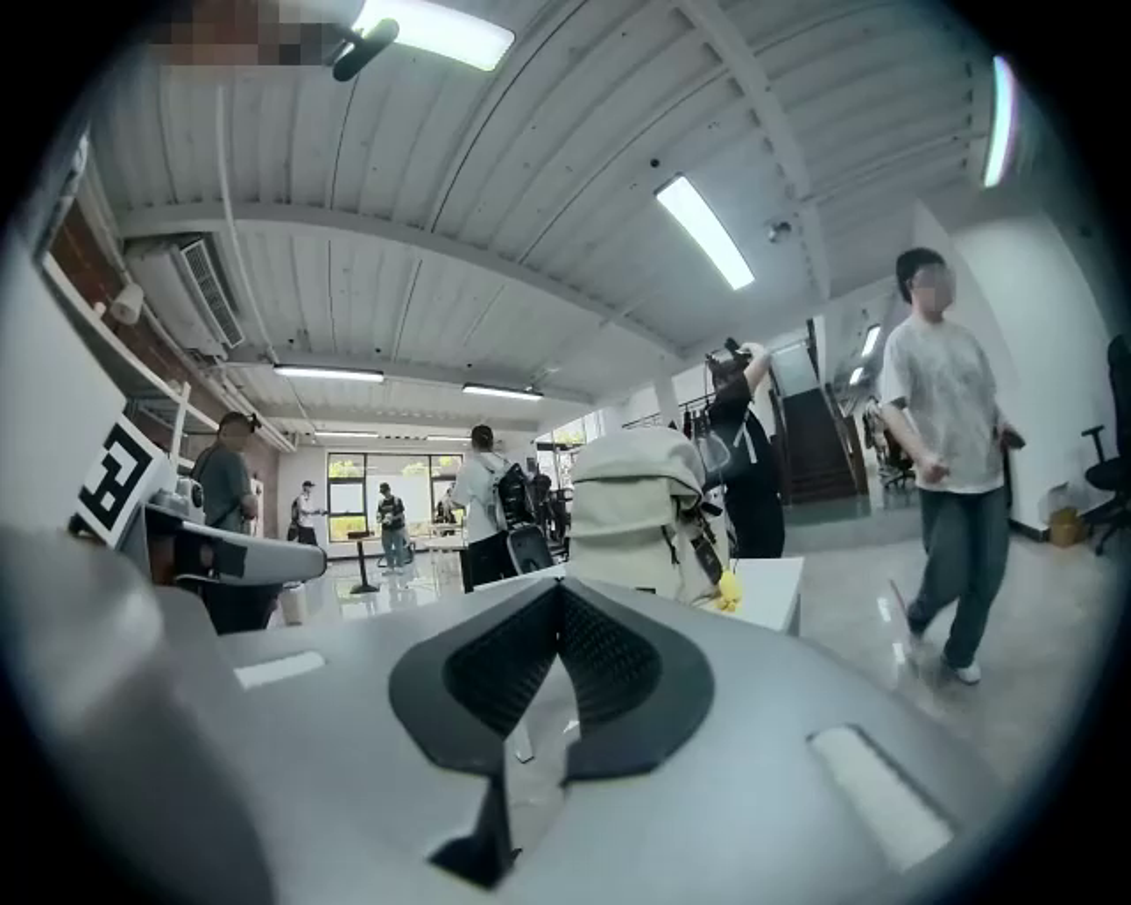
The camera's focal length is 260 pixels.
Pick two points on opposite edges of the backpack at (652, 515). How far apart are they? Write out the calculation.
Real size ≈ 30.6 cm
Opposite edges: (573, 511), (705, 518)
Size in pixels = √((705 − 573)² + (518 − 511)²) = 132 px
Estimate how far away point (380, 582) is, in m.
3.026
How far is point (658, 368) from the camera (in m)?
3.874
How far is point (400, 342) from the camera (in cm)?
259.8
